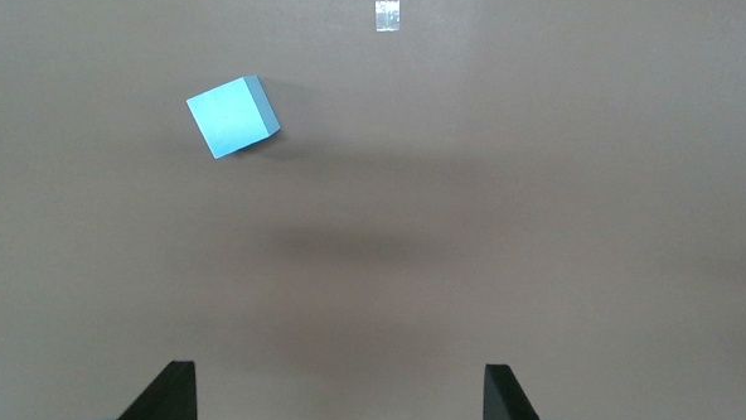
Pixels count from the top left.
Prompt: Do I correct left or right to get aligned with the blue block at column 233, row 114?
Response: left

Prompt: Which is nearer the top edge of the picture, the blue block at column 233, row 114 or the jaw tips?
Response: the blue block at column 233, row 114

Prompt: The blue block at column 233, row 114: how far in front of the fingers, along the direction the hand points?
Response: 31.3 cm

